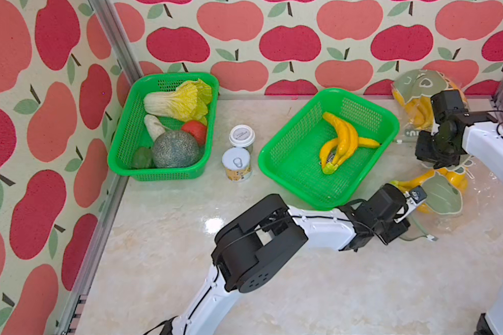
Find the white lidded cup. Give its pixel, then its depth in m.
(242, 136), 1.048 m
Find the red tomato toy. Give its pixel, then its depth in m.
(194, 127), 1.066 m
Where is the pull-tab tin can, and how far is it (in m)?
(236, 161), 1.008 m
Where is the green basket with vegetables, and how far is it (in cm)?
(166, 127), 111.6 cm
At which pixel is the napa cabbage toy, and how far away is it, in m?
(190, 101), 1.086 m
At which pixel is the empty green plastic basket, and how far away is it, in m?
(292, 155), 1.077 m
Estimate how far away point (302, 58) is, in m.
1.161
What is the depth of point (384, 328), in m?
0.797
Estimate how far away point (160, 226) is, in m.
0.949
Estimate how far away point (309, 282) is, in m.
0.864
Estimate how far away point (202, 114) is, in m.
1.174
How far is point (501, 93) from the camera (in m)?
1.233
